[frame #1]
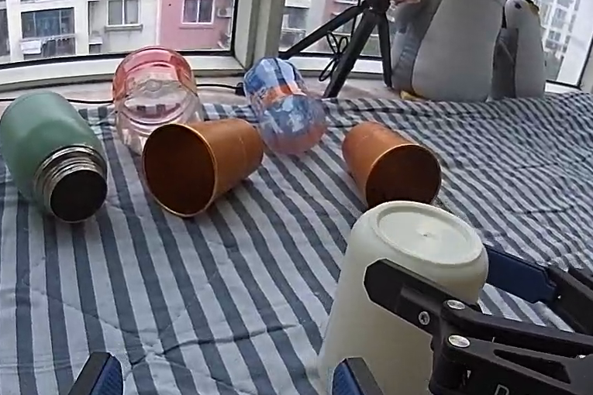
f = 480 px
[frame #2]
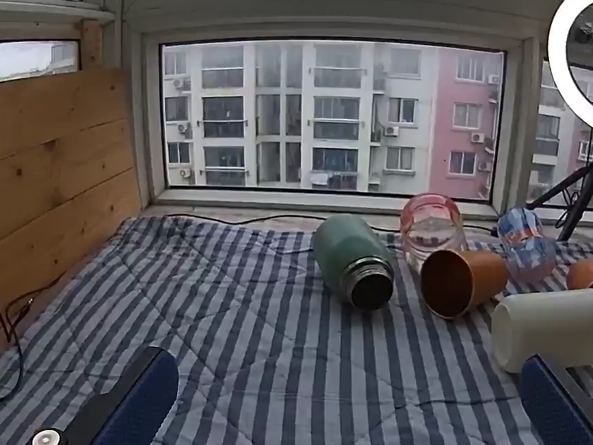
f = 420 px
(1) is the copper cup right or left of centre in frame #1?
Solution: left
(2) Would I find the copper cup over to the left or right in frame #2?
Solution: right
